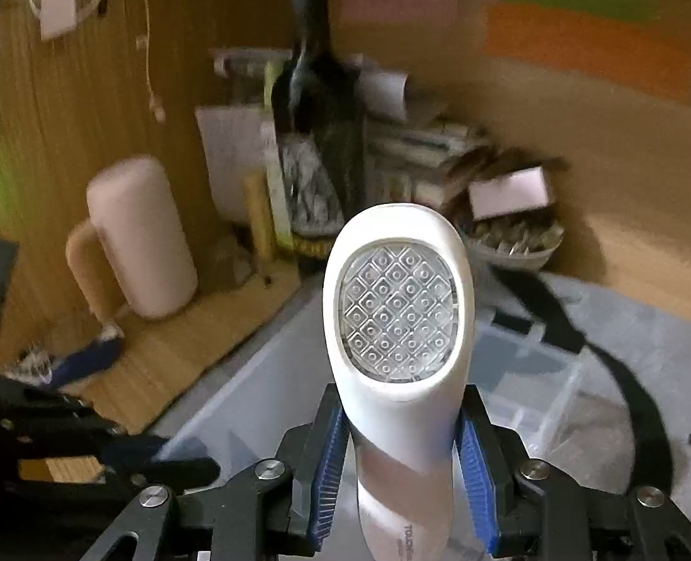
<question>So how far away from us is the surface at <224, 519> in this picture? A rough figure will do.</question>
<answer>6 centimetres, roughly.</answer>
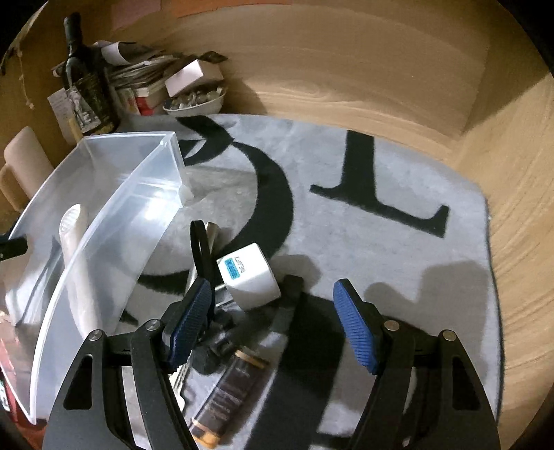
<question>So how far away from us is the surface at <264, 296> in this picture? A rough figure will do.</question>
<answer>13 centimetres, roughly.</answer>
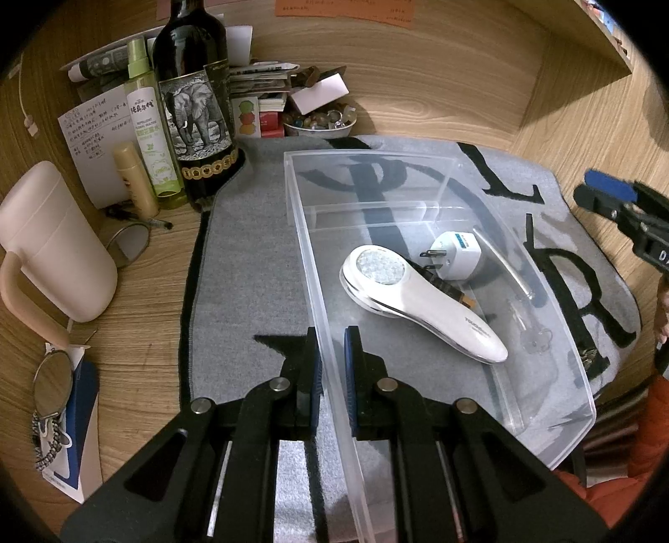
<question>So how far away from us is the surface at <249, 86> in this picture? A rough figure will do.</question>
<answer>22 centimetres, roughly.</answer>
